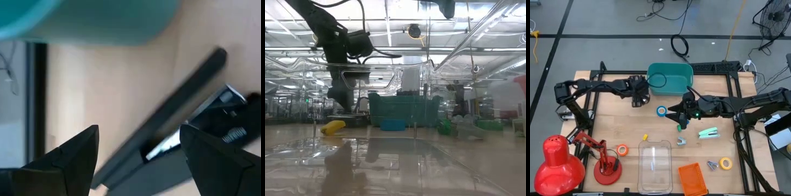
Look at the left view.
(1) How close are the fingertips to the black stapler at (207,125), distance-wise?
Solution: 4.8 centimeters.
